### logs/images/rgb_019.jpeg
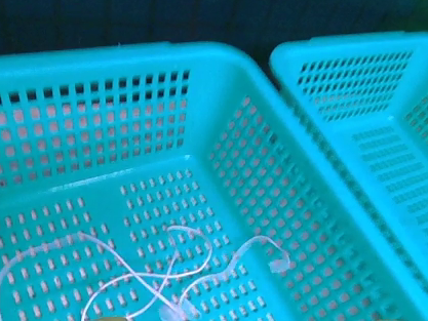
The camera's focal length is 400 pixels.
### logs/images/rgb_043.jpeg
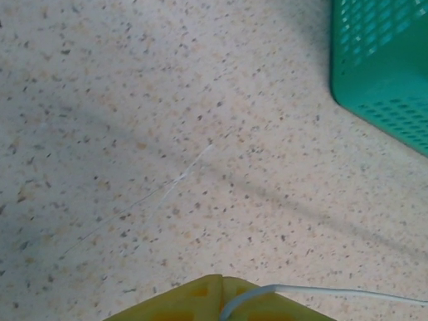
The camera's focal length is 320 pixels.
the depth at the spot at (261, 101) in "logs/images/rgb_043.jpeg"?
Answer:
23.0 centimeters
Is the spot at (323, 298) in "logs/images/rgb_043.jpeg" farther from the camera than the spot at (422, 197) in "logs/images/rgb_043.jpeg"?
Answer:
no
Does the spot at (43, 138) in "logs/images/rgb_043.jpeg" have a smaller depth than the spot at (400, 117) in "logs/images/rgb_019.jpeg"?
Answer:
yes
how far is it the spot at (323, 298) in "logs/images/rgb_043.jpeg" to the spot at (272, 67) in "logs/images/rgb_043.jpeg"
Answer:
17.0 centimeters
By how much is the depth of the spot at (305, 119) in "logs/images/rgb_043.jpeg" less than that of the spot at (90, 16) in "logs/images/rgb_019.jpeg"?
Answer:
9.2 centimeters
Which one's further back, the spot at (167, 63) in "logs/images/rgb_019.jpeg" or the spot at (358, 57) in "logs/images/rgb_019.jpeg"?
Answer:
the spot at (358, 57) in "logs/images/rgb_019.jpeg"
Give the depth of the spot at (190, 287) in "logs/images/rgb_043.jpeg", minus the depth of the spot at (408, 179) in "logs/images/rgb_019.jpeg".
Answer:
-36.7 centimeters
